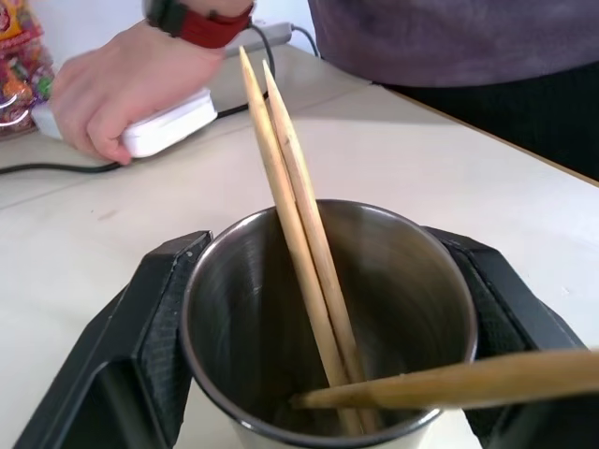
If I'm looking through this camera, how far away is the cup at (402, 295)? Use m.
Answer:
about 0.087 m
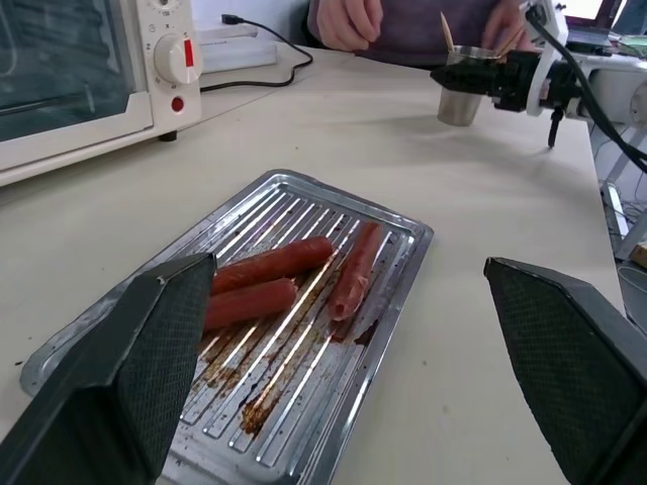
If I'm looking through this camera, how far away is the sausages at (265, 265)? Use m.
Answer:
about 0.226 m
